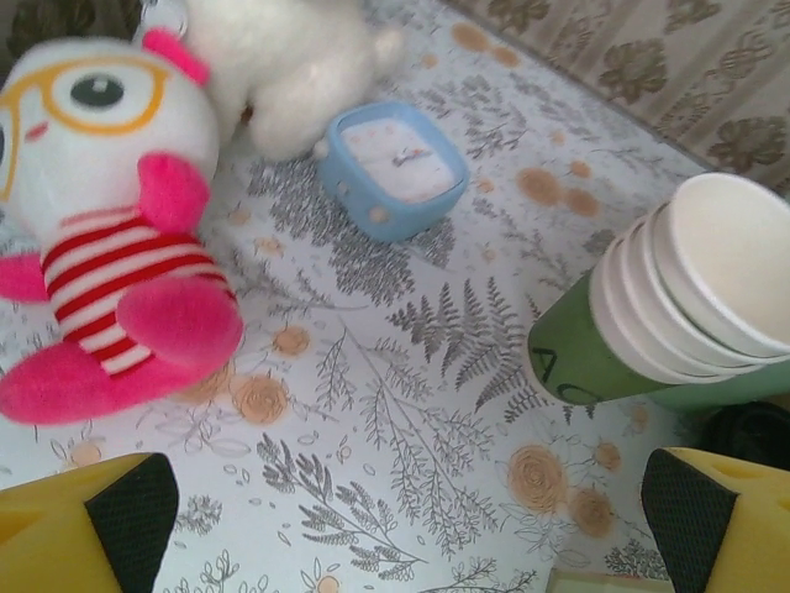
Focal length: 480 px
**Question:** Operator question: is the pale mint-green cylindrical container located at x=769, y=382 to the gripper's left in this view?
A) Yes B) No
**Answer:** B) No

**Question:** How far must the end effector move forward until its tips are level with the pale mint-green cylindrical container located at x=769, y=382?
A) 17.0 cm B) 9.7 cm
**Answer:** A) 17.0 cm

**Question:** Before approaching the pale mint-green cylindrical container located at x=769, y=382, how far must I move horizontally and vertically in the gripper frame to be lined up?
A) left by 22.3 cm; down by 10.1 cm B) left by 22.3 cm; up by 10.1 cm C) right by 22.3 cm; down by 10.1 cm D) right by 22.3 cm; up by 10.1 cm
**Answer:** C) right by 22.3 cm; down by 10.1 cm

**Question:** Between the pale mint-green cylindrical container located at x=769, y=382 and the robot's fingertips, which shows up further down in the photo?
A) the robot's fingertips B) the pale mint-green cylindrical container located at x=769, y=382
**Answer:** A) the robot's fingertips

